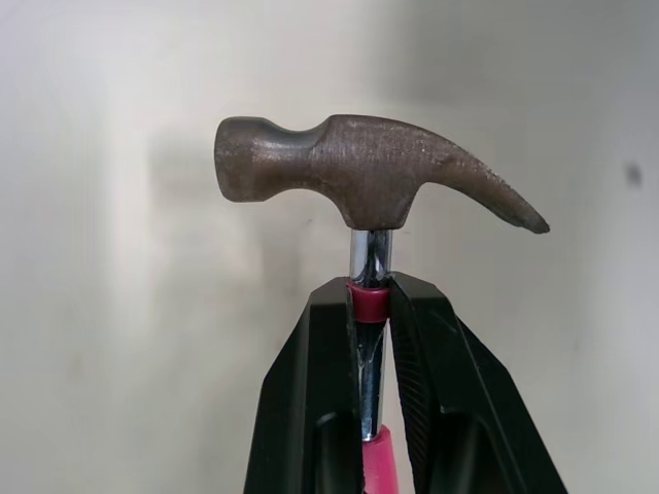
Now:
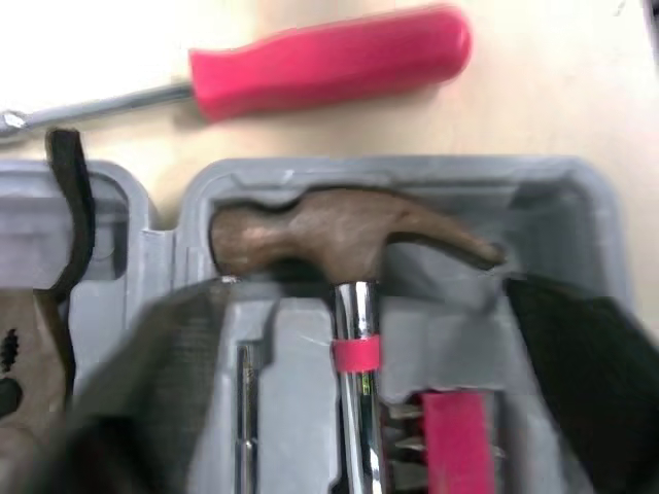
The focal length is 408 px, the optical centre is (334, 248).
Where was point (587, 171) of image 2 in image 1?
out of view
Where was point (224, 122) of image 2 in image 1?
out of view
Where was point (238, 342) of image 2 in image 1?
out of view
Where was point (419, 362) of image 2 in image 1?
out of view
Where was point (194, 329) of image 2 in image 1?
on the gripper
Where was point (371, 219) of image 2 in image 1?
moved
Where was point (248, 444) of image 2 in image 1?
out of view
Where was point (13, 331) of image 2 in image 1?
out of view
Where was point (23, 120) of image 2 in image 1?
out of view
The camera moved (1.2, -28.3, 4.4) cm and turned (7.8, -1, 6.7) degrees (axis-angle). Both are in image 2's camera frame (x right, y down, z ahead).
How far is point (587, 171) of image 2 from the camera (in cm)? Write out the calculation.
In image 1: out of view, so can't triangulate
Depth ≈ 11.4 cm
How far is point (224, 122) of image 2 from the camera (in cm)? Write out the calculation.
In image 1: out of view, so can't triangulate
Depth ≈ 13.7 cm
